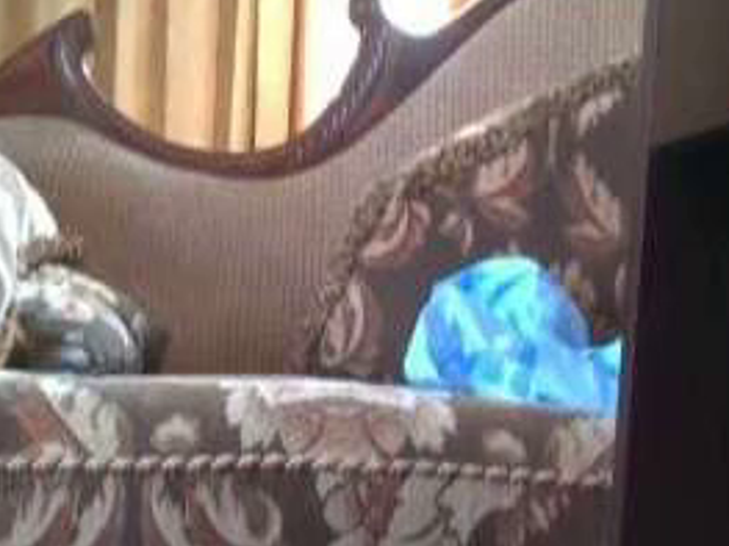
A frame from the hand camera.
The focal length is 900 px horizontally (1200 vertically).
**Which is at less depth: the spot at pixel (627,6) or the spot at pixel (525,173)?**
The spot at pixel (525,173)

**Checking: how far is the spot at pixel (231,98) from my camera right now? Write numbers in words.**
Two hundred thirty-six centimetres

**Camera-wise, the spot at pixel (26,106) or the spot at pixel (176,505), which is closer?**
The spot at pixel (176,505)

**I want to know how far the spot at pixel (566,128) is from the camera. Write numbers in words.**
One hundred fifty-eight centimetres

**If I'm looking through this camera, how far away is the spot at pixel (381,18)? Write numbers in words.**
One hundred eighty-six centimetres

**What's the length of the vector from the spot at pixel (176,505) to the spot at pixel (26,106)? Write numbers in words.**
One hundred fourteen centimetres

